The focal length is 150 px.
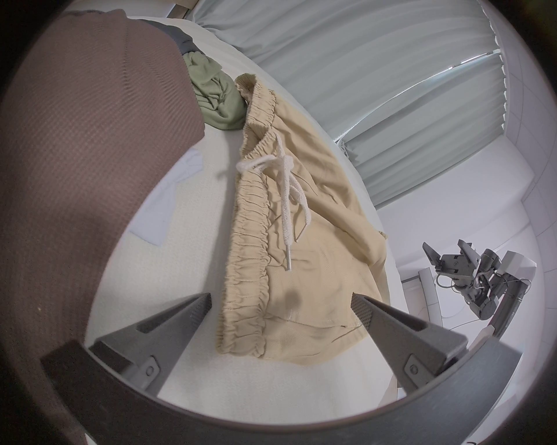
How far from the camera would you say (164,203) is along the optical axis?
76 mm

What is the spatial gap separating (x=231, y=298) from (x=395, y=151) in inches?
72.62

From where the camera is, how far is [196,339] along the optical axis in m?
0.063

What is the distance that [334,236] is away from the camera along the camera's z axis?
0.738ft

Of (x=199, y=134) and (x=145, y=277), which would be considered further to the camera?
(x=199, y=134)

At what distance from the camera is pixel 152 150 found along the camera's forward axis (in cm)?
6.4

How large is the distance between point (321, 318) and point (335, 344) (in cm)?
3.7

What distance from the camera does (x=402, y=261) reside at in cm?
170.7

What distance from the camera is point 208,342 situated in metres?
0.067

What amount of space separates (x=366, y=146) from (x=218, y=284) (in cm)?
158.6

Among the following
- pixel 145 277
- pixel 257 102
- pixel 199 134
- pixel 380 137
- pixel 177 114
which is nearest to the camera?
pixel 145 277

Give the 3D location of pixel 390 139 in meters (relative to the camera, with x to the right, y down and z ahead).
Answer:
(1.039, -0.774, 1.087)

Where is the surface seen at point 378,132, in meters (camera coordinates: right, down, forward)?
(0.874, -0.790, 1.045)

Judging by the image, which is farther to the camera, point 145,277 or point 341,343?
point 341,343

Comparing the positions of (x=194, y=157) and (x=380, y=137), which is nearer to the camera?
(x=194, y=157)

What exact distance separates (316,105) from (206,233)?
4.142ft

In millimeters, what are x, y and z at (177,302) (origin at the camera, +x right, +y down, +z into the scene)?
(-53, 42, 65)

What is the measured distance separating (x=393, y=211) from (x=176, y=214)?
2.407 metres

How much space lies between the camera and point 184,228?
0.084 metres

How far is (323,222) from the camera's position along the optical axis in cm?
20.2

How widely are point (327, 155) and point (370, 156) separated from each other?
1520 mm

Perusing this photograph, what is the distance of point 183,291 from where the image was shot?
0.070 m

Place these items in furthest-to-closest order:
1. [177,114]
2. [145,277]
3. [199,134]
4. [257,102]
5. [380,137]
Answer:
1. [380,137]
2. [257,102]
3. [199,134]
4. [177,114]
5. [145,277]
